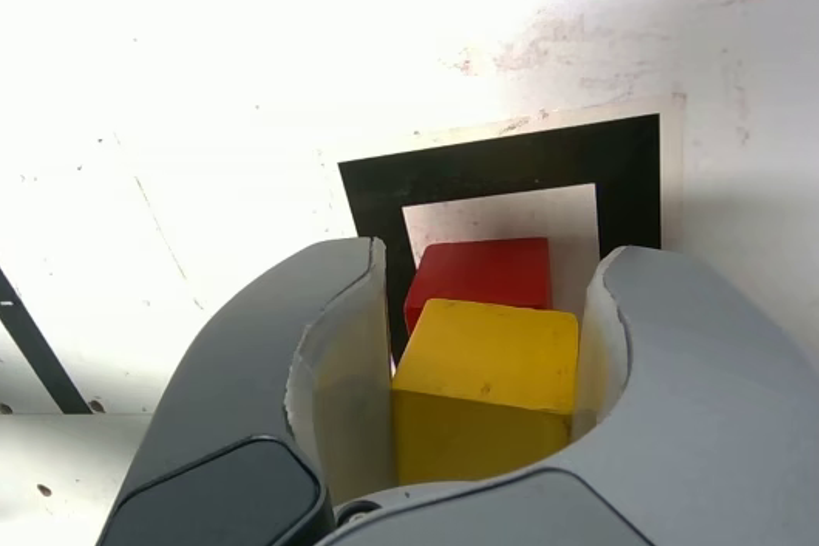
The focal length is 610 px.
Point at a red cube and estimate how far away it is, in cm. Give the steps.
Position in the image: (479, 274)
Endpoints: (410, 290), (549, 266)
Apparent size = sqrt((549 - 410)**2 + (290 - 266)**2) = 141 px
Real size ~ 4.2 cm
Distance = focal length * real size / apparent size = 610 * 4.2 / 141 = 18.2 cm
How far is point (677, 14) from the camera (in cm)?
15.3
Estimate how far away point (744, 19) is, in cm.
15.0
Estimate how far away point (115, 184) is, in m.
0.226
